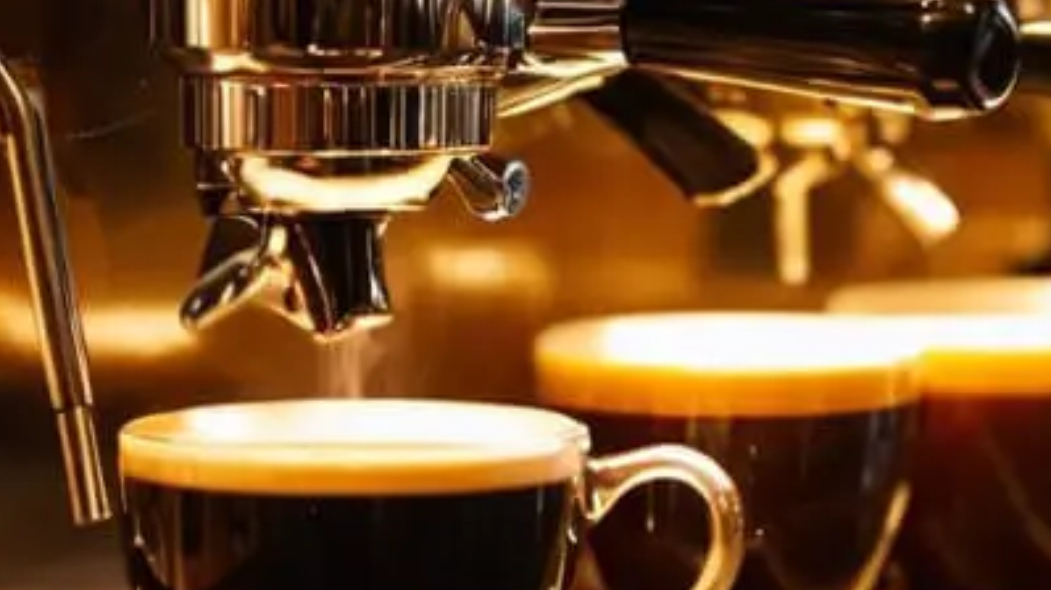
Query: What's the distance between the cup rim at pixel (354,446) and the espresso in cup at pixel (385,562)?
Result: Taking depth into account, the cup rim at pixel (354,446) and the espresso in cup at pixel (385,562) are 3.2 cm apart.
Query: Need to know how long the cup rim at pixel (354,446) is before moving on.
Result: The longest measurement of the cup rim at pixel (354,446) is around 8.8 cm.
